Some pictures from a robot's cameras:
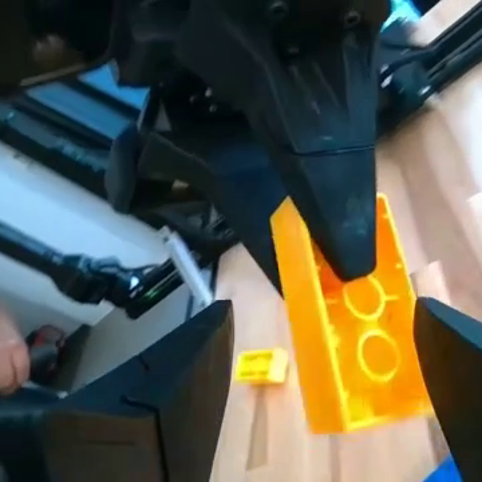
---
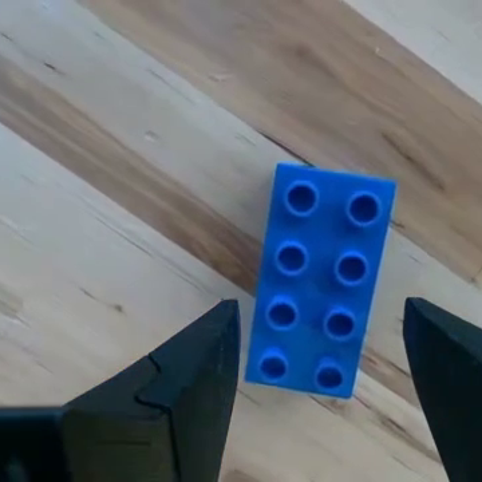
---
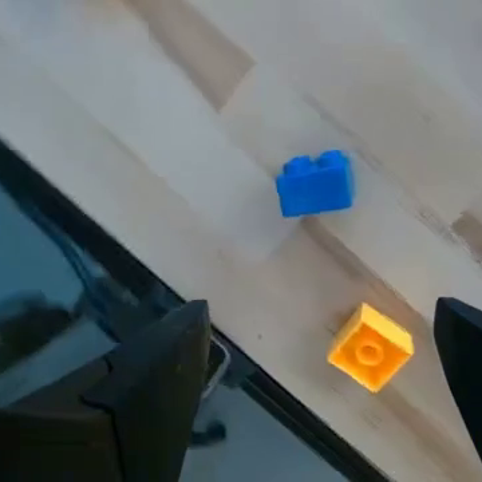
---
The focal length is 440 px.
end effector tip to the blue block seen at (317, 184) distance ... 92 millimetres
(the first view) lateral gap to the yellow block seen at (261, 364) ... 37 millimetres to the left
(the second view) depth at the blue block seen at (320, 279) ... 118 millimetres
